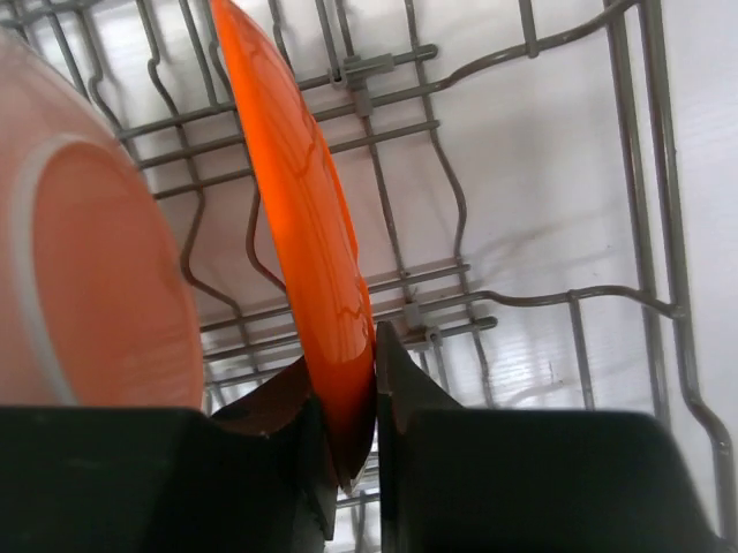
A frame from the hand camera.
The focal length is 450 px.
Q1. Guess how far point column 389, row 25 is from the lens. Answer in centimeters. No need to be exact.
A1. Approx. 20 centimeters

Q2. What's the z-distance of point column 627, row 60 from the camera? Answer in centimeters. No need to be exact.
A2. Approx. 20 centimeters

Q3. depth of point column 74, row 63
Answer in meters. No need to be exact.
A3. Approx. 0.21 meters

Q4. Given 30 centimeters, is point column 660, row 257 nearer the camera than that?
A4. Yes

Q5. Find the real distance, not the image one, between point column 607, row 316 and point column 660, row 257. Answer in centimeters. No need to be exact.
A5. Approx. 4 centimeters

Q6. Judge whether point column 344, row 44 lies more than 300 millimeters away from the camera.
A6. No

